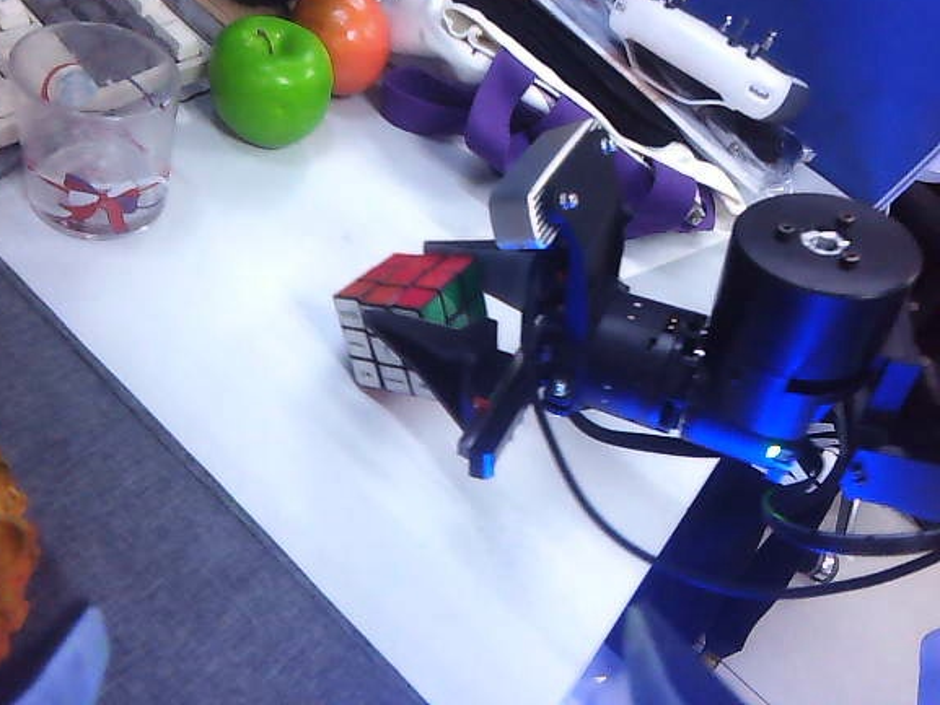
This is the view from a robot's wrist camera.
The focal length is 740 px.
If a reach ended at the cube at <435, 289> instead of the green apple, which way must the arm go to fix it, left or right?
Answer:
left
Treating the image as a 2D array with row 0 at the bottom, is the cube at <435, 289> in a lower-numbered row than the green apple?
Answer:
yes
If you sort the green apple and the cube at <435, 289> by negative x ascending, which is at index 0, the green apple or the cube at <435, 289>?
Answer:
the cube
